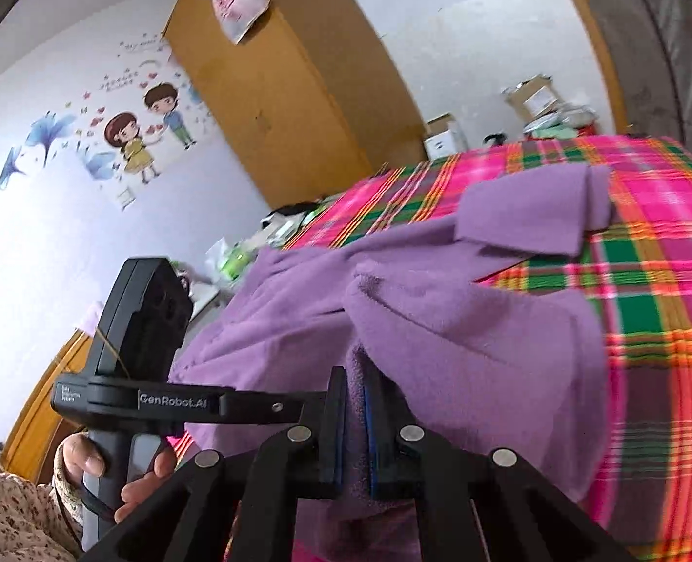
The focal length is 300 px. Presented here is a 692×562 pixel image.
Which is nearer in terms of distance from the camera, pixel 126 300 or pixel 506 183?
pixel 126 300

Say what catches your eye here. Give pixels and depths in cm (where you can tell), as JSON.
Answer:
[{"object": "plaid cloth", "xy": [675, 295]}, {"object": "wooden cabinet", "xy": [270, 84], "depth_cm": 103.9}, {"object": "purple garment", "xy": [456, 324]}]

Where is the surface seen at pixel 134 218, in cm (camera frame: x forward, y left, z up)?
(122.7, 107.6, 32.9)

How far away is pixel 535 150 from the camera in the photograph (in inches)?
16.31

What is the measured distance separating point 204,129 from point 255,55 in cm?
64.0

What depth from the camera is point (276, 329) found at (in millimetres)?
309

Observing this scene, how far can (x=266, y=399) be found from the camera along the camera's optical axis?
0.145 metres

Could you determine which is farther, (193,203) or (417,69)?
(193,203)

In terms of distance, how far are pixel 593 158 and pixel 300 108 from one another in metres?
1.068

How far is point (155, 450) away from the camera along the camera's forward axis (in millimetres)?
130

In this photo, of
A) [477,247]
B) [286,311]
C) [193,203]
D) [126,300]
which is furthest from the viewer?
[193,203]

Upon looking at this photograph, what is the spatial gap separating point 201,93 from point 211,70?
21.3 centimetres

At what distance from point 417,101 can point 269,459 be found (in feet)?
5.326

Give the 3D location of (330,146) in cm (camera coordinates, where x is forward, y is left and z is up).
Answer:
(113.3, 6.7, 54.8)

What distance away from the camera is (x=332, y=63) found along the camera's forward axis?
952 mm

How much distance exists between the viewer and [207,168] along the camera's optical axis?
4.818 ft

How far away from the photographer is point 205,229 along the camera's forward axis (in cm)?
149.7

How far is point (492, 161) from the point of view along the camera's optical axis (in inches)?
17.85
